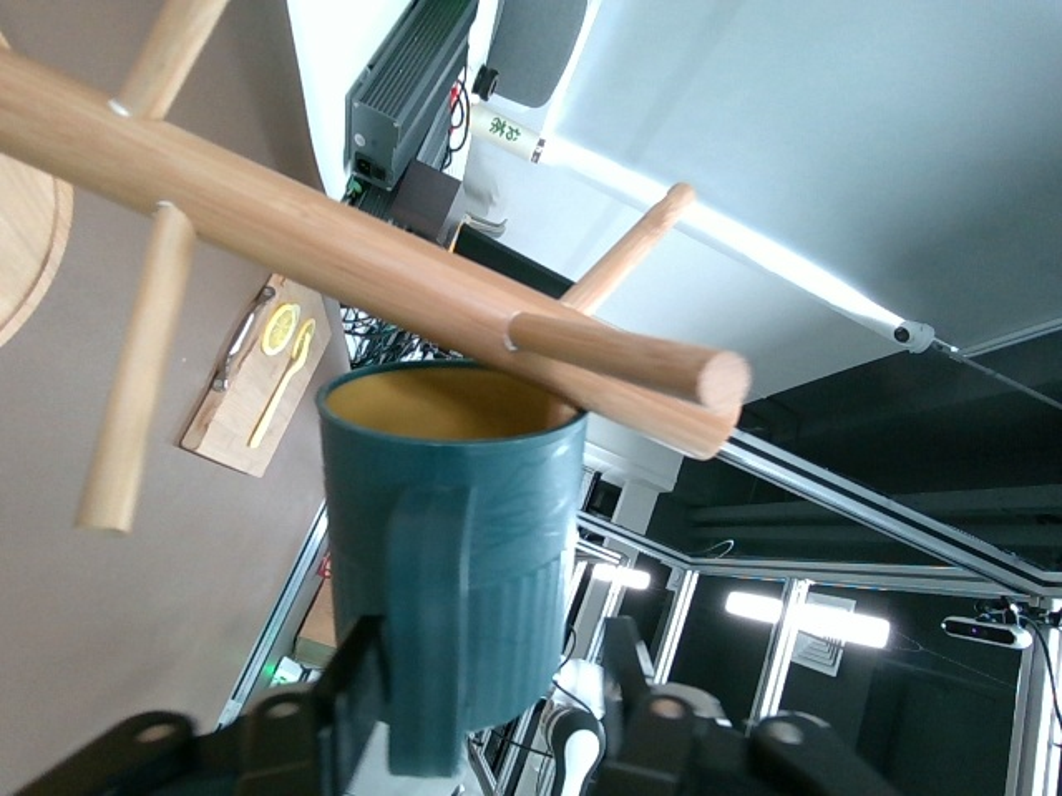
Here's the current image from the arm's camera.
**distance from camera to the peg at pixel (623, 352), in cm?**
13.8 centimetres

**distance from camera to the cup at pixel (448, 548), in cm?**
15.0 centimetres

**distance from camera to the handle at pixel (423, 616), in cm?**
14.9 centimetres

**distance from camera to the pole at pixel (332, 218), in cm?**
16.3 centimetres

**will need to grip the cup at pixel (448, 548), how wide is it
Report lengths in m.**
0.066 metres

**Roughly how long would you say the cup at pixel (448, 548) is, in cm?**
11.1 centimetres

